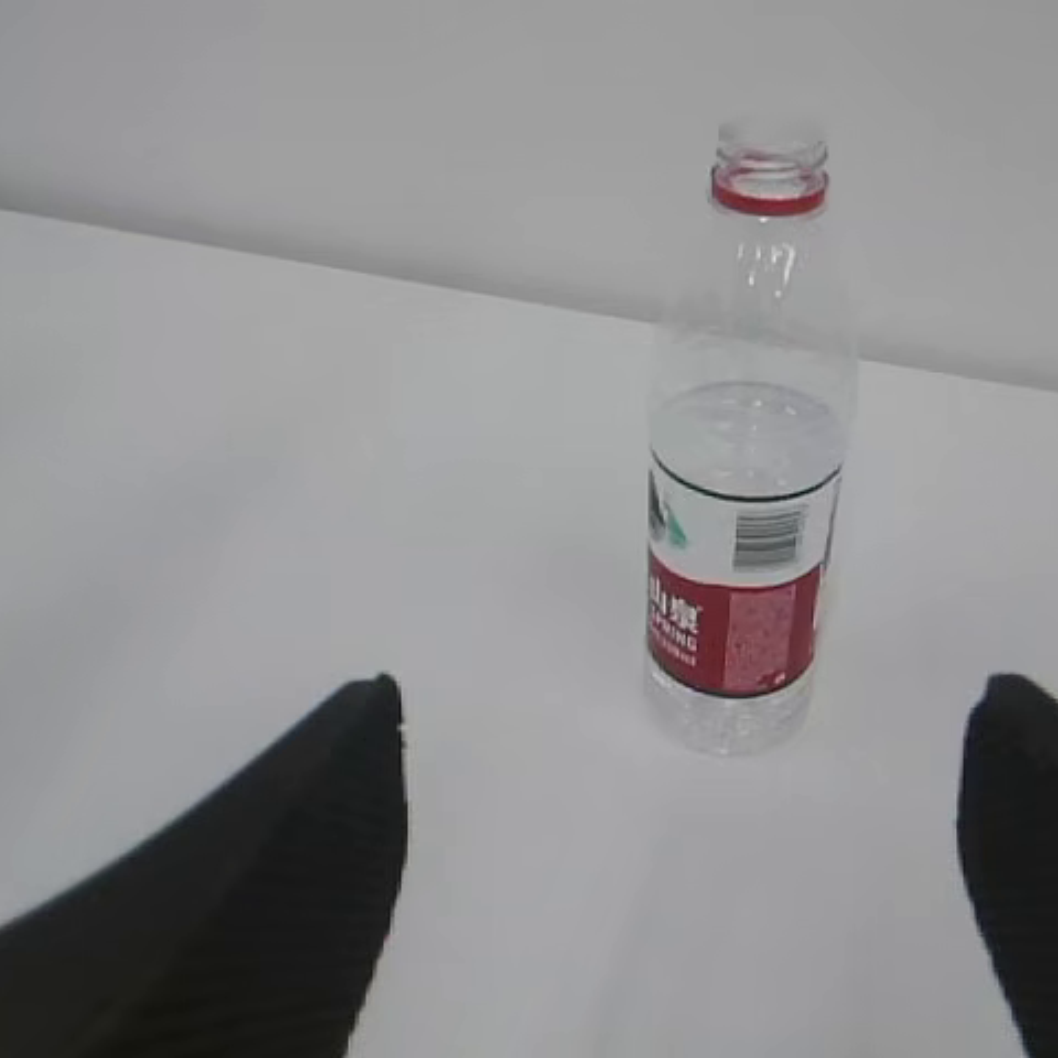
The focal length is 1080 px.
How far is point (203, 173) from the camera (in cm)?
69.5
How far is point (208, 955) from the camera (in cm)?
7.3
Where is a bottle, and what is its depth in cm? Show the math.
Location: (754, 342)
Endpoints: (649, 430), (845, 445)
Apparent size = √((845 - 649)² + (445 - 430)²) = 197 px
True size ≈ 5.9 cm
Distance from the camera = focal length × true size / apparent size = 1080 × 5.9 / 197 = 32.3 cm
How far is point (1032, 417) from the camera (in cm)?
58.1
